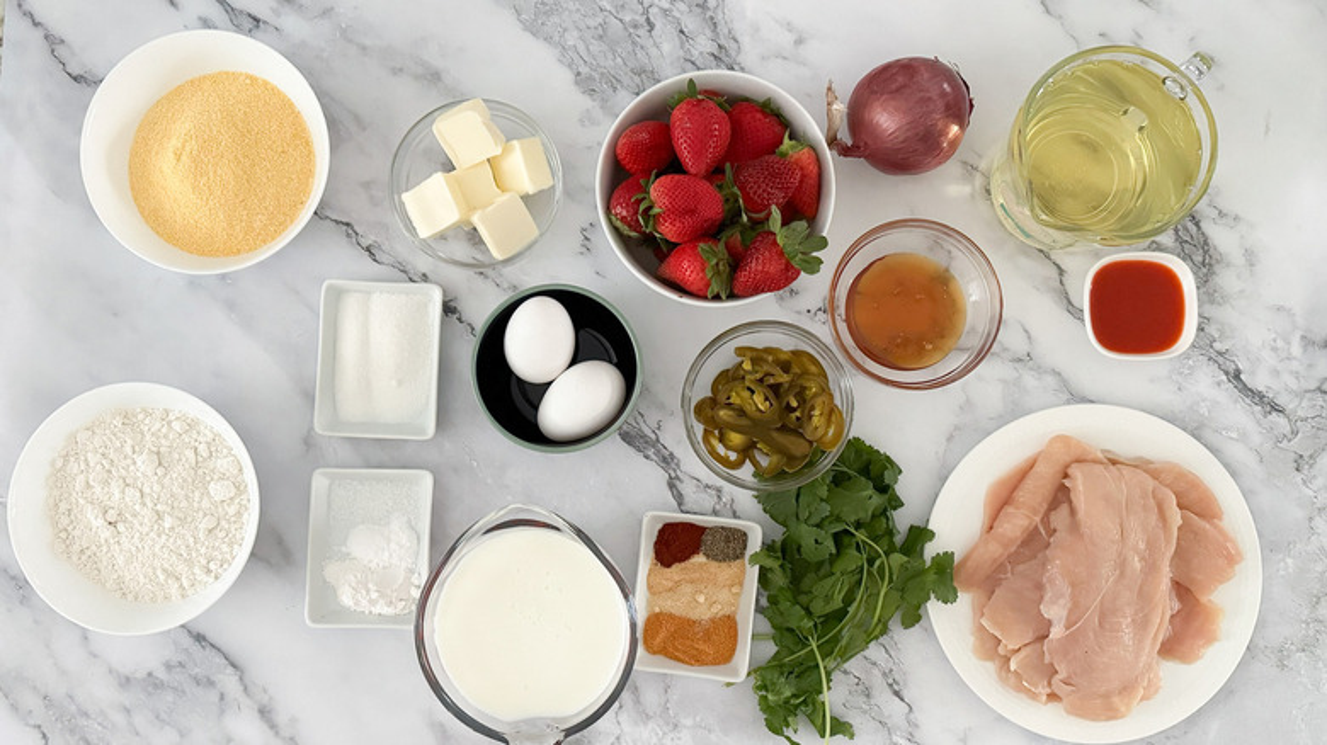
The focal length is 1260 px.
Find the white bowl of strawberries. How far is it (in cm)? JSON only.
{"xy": [715, 187], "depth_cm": 73.8}
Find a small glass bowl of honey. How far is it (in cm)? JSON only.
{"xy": [916, 305], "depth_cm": 80.7}
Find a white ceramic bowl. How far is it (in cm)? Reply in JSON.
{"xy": [136, 102], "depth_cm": 79.8}
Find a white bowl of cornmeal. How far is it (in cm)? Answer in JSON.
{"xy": [205, 152], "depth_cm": 78.4}
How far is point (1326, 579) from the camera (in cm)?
83.7
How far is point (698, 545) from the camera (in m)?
0.801
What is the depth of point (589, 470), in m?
0.825
